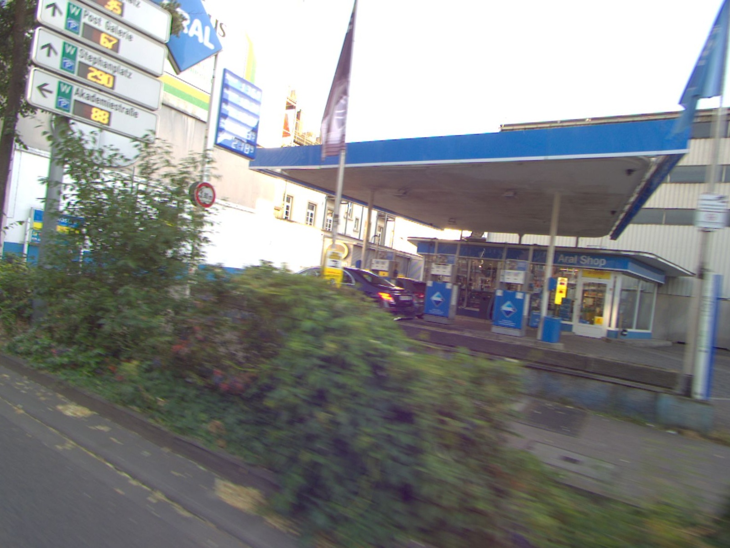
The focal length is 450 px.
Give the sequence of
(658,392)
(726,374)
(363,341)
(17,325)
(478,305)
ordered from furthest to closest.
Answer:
(478,305) → (726,374) → (17,325) → (658,392) → (363,341)

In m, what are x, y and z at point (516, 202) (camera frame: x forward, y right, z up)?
(13.81, 4.68, 2.12)

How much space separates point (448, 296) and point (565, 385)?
6.96m

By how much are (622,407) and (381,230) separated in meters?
42.3

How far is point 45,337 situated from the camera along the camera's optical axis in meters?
6.57

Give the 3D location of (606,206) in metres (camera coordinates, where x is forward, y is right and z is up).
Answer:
(12.65, 6.84, 1.86)

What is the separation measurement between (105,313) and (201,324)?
2.16m

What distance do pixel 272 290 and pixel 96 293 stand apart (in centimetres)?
305

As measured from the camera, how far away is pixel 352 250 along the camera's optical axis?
30248mm

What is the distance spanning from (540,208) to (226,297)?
12.2 m

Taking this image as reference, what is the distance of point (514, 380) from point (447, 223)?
40.6 feet

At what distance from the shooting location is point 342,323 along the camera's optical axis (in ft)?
10.1

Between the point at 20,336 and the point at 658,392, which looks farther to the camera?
the point at 20,336

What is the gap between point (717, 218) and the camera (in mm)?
5357

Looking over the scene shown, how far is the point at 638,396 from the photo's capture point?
5643 millimetres

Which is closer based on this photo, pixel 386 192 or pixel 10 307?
pixel 10 307

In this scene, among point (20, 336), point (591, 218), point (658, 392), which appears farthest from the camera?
point (591, 218)

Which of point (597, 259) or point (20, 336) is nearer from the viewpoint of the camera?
point (20, 336)

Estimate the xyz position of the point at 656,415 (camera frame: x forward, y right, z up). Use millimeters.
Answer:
(5503, 3652, -1703)

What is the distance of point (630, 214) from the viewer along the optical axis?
15.0 metres

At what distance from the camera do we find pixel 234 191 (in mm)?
24921

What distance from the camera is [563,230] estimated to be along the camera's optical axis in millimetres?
17514

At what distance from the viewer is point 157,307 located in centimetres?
467
